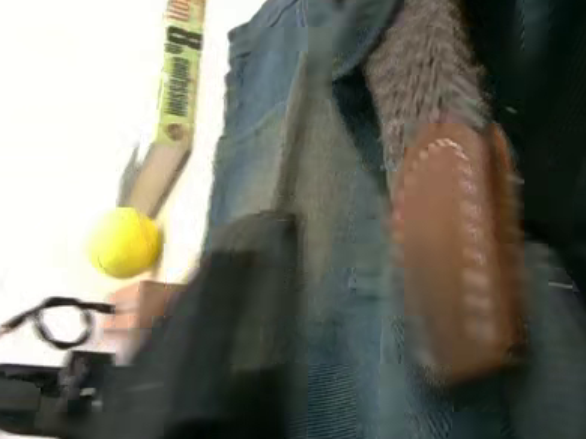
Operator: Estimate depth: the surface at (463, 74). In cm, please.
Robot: 8.8 centimetres
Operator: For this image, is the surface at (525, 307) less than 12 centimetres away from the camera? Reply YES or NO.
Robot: YES
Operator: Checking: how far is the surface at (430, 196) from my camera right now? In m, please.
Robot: 0.085 metres
